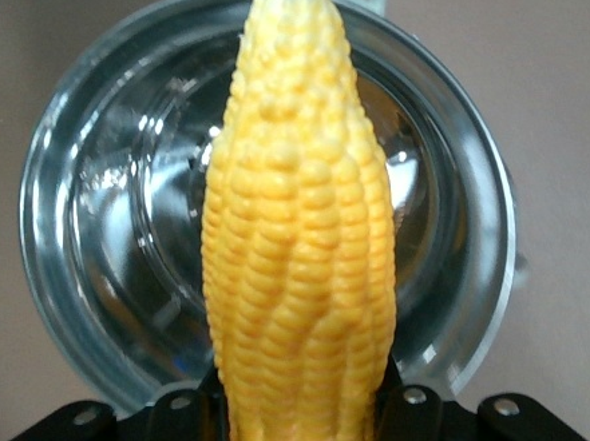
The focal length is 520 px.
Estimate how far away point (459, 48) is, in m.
0.357
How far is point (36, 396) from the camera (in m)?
0.415
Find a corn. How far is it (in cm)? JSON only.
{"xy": [297, 233], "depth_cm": 10.0}
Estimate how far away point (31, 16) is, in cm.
37.0
